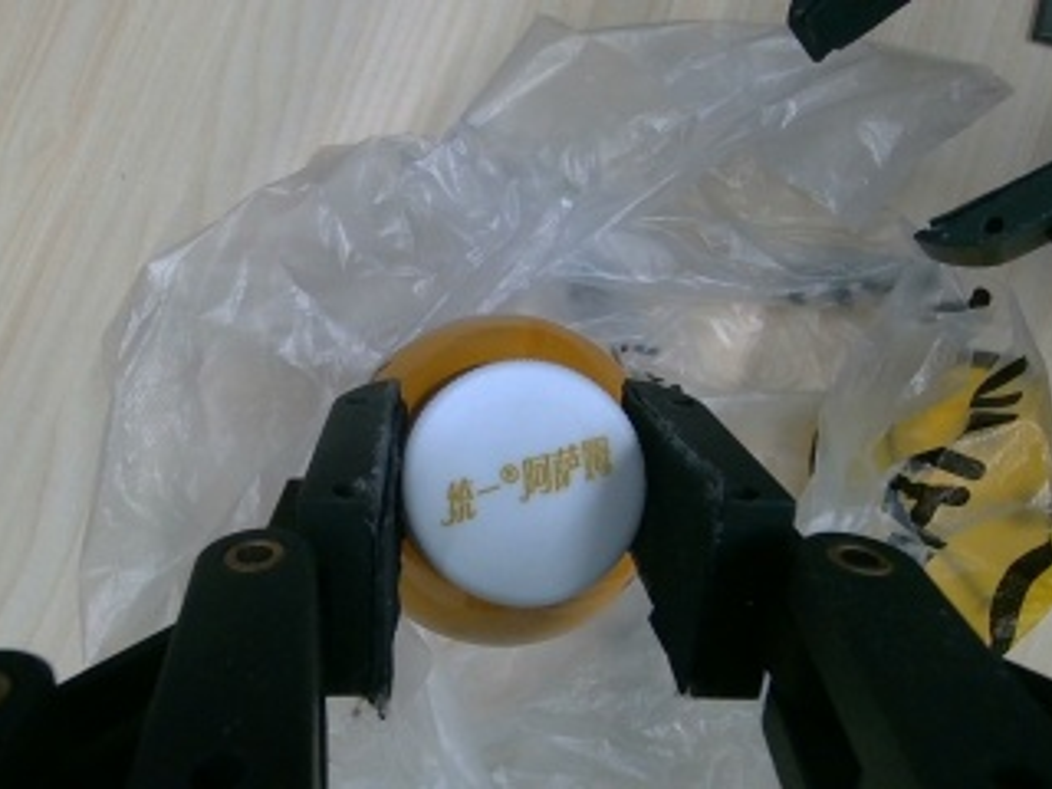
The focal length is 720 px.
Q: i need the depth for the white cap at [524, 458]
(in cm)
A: It's 9.0 centimeters away.
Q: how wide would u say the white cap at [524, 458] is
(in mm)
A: Close to 30 millimeters.
